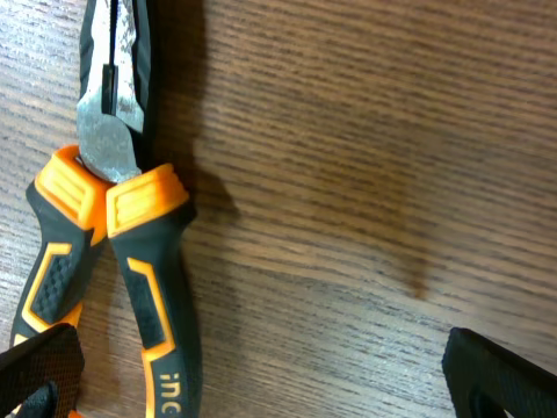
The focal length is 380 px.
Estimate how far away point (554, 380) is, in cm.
6.6
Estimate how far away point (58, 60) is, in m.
0.102
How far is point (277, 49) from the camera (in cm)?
9.6
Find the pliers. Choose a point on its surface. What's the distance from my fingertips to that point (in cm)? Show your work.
Where the fingertips would meet: at (262, 345), depth: about 9.5 cm
Pliers: at (102, 195), depth: about 9.3 cm
Forward = object depth - fingertip depth = 9.3 - 9.5 = -0.2 cm
Right of the fingertips: about -4.0 cm
Down from the fingertips: about -3.8 cm
Straight-line distance = sqrt(forward^2 + right^2 + down^2) = sqrt((-0.2)^2 + (-4.0)^2 + (-3.8)^2) = 5.5 cm
